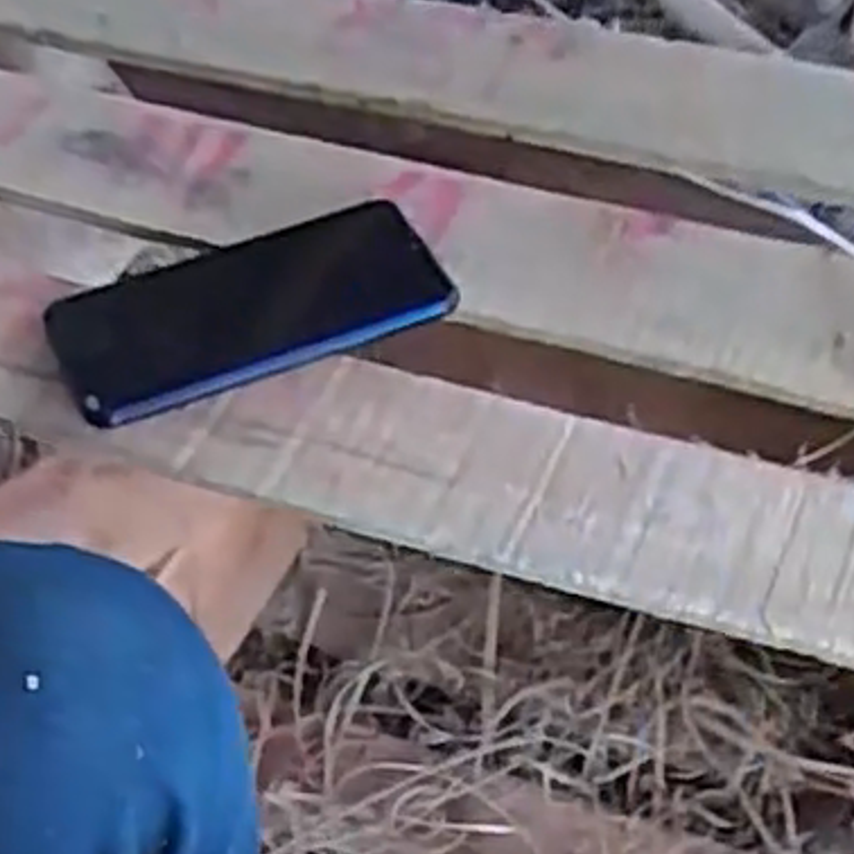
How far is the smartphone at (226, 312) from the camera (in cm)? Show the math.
Edges: (59, 373), (430, 250)
True span across the line of sight ~ 15.8 cm
Span in pixels = sqrt((430 - 59)**2 + (373 - 250)**2) = 391 px
Focal length ~ 1400 px
Distance from the camera = focal length * true span / span in pixels = 1400 * 15.8 / 391 = 56.6 cm
